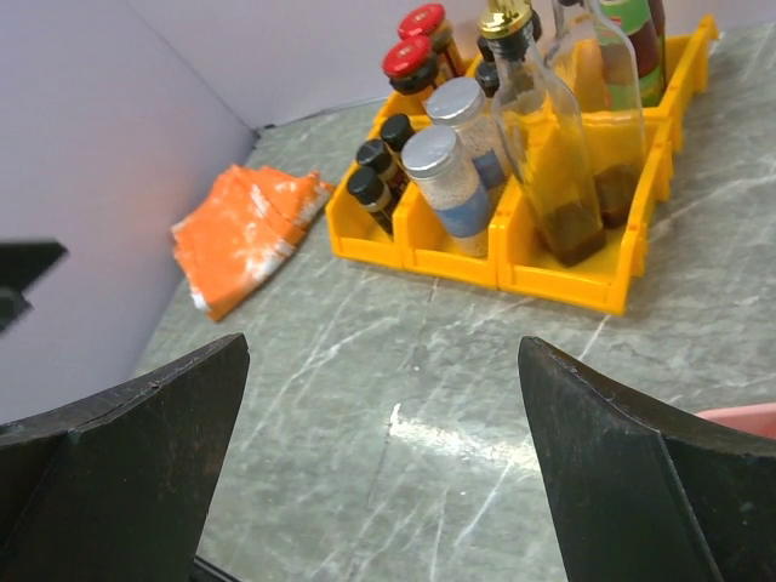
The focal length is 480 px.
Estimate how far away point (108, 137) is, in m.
0.778
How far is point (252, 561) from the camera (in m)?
0.496
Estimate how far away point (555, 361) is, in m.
0.118
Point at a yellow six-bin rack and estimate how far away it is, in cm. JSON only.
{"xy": [518, 266], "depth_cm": 46.1}
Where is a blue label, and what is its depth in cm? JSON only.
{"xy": [464, 221], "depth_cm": 49.3}
